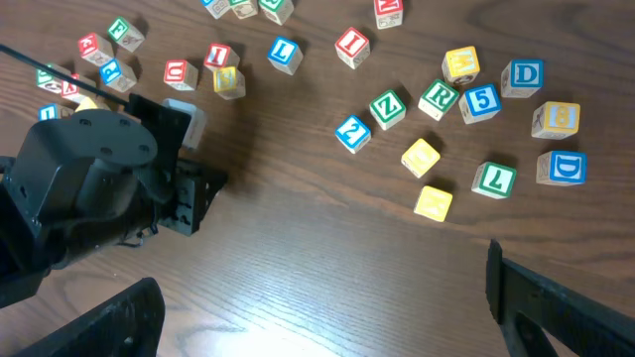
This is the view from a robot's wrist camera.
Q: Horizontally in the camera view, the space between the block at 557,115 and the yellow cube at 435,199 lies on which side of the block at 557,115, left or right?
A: left
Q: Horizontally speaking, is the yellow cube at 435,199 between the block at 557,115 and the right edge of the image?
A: no
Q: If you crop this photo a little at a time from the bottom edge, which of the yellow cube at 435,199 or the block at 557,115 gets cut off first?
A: the yellow cube
